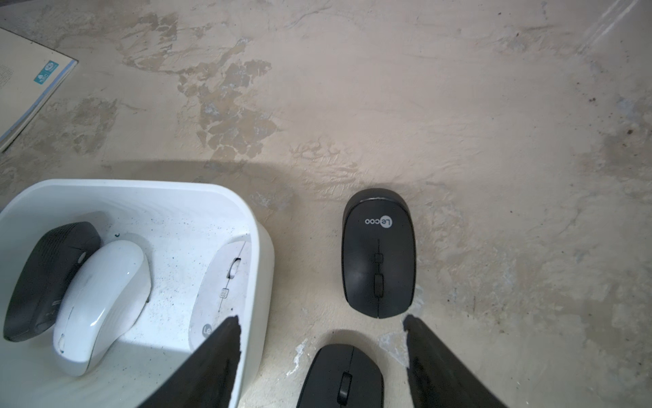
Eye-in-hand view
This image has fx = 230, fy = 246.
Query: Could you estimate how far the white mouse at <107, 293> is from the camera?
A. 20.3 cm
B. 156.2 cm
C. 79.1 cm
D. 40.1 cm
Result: A
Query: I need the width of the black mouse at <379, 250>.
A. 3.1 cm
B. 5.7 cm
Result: B
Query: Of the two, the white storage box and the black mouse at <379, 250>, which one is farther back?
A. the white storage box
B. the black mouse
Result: A
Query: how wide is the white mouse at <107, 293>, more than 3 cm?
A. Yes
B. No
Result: A
